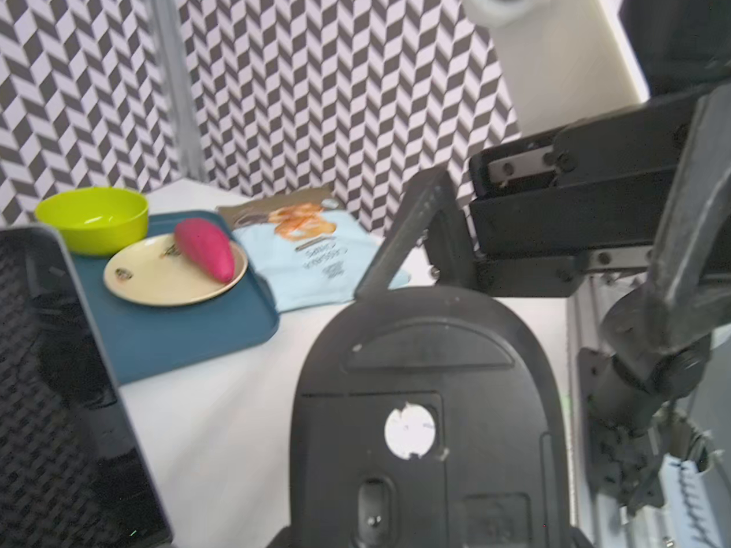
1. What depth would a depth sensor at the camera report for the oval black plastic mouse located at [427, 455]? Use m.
0.081 metres
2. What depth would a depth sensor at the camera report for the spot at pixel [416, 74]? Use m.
0.607 metres
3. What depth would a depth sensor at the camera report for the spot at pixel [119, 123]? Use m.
0.668 metres
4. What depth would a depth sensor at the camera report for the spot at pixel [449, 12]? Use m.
0.555 metres
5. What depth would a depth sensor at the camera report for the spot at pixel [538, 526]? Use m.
0.077 metres
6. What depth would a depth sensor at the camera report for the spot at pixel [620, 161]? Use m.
0.128 metres
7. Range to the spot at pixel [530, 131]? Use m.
0.157 metres
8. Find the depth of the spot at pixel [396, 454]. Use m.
0.082 metres
